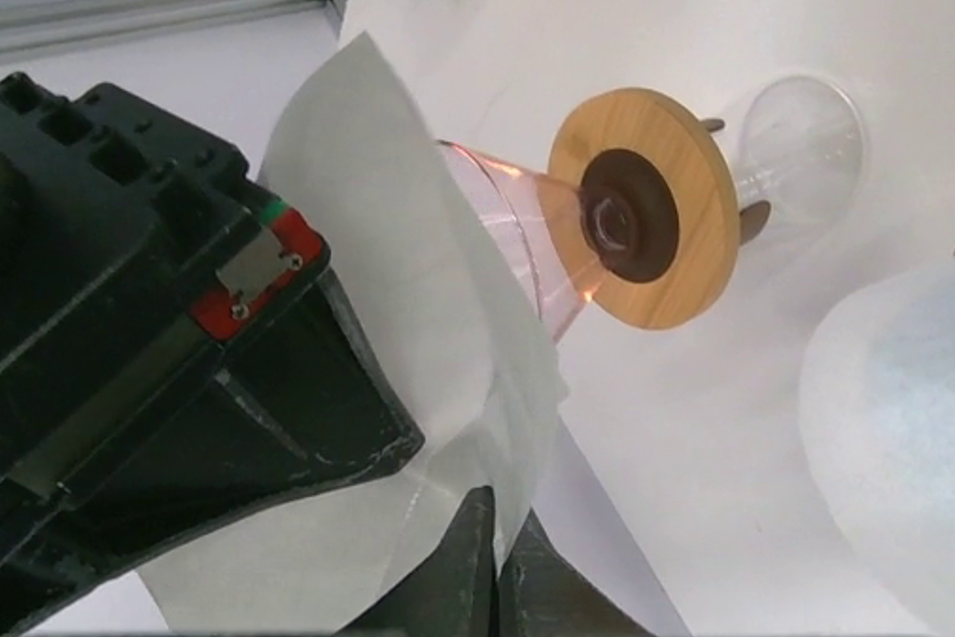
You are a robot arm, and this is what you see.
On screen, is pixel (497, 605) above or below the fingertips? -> below
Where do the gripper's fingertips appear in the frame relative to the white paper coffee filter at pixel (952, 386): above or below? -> below
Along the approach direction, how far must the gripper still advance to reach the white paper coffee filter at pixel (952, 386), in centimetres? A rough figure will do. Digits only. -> 5
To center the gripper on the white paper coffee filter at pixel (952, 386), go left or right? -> right
